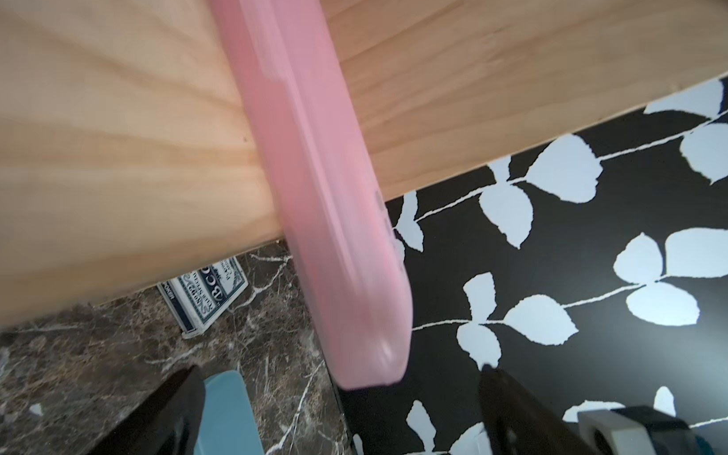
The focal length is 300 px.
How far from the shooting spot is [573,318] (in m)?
0.52

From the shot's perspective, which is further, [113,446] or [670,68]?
[670,68]

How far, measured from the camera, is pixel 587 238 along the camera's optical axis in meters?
0.51

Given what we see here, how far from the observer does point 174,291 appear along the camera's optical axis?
0.879 feet

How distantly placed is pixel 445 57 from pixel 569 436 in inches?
5.45

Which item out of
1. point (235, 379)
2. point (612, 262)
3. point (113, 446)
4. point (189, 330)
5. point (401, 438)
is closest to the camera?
point (113, 446)

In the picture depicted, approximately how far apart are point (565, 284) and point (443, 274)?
0.633ft

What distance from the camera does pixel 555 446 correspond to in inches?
2.76

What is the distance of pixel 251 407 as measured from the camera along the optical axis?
33.9cm

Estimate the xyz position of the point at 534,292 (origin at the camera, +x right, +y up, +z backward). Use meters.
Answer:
(0.287, -0.101, -0.531)

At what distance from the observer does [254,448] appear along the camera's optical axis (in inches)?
12.09

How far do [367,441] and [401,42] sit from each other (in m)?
0.68

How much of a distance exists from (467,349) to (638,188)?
36.3 centimetres

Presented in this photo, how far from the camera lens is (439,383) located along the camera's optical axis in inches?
22.88

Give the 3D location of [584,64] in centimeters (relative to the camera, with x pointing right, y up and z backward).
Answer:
(9.3, 6.5, -13.0)

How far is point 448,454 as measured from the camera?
589mm

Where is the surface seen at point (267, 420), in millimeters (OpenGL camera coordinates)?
(-116, -212, -356)

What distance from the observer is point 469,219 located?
1.789 ft

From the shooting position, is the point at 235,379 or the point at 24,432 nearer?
the point at 24,432

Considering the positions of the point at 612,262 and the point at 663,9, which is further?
the point at 612,262

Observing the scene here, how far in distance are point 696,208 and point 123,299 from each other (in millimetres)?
730

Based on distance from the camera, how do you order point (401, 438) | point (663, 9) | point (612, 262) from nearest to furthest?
point (663, 9) → point (612, 262) → point (401, 438)

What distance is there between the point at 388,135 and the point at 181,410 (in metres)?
0.13
